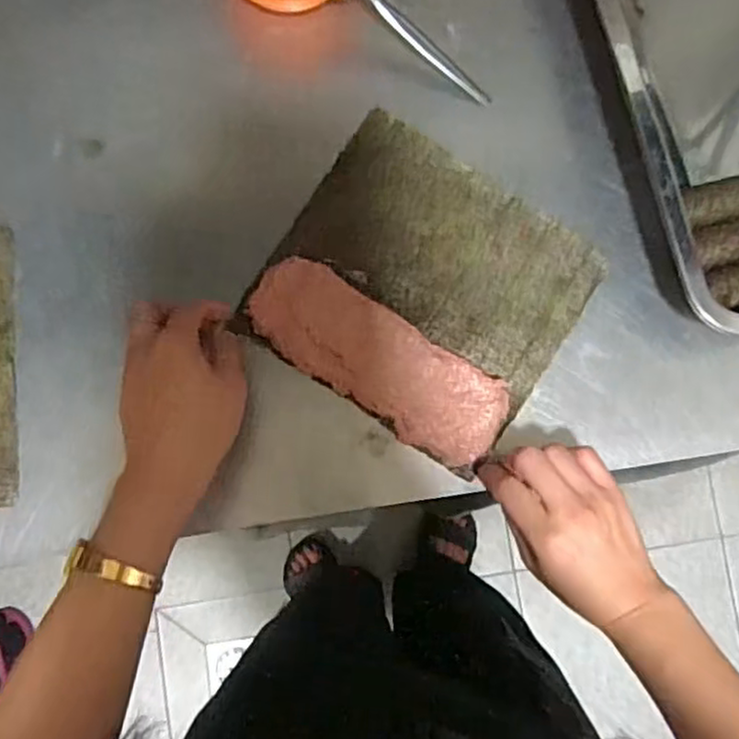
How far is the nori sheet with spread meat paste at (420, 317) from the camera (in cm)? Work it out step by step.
Opposite edges: (301, 212), (542, 376)
True span ≈ 19.9 cm
Span in pixels = √((542 − 301)² + (376 − 212)²) = 292 px
Focal length ≈ 710 px
Depth = focal length × true span ÷ span in pixels = 710 × 19.9 ÷ 292 = 48.4 cm
